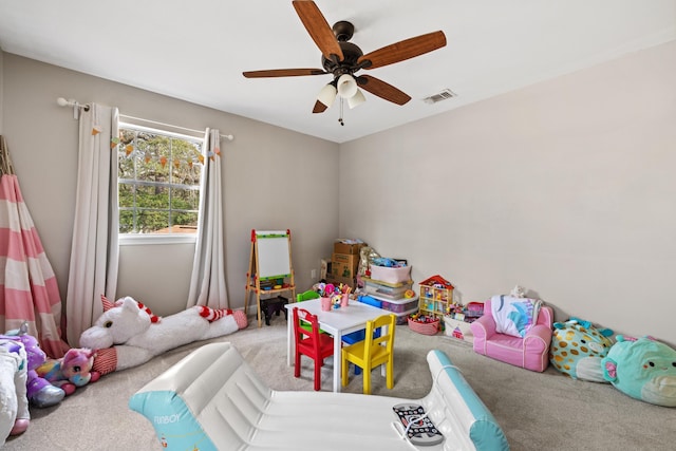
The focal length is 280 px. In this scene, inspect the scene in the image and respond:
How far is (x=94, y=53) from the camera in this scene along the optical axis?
7.98ft

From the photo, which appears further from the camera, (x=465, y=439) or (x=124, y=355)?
(x=124, y=355)

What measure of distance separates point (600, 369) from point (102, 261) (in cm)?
446

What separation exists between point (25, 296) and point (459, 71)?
417 cm

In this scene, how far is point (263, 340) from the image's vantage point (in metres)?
3.05

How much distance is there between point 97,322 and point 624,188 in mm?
4726

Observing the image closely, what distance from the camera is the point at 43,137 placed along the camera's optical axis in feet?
8.43

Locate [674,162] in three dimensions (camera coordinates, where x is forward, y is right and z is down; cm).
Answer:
(222, 263, -50)

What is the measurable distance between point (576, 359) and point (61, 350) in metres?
4.36

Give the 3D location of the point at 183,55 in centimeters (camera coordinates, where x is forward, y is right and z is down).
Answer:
(244, -133, -146)

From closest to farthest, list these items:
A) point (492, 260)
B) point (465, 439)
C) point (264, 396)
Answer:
point (465, 439)
point (264, 396)
point (492, 260)

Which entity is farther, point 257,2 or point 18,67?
point 18,67

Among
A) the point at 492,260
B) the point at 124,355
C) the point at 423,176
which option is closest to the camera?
the point at 124,355

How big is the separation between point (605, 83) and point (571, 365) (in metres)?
2.44

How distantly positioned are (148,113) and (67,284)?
1888mm

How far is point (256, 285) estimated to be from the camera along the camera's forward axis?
3613mm

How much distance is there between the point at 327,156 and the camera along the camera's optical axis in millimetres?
4816

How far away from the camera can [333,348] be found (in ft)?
7.26

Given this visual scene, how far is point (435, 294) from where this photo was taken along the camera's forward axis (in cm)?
356

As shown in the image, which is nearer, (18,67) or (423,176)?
(18,67)

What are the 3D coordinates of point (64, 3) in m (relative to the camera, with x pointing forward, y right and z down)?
(1.89, -1.82, -1.48)

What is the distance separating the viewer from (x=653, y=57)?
89.8 inches

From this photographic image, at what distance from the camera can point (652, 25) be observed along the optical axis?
81.8 inches
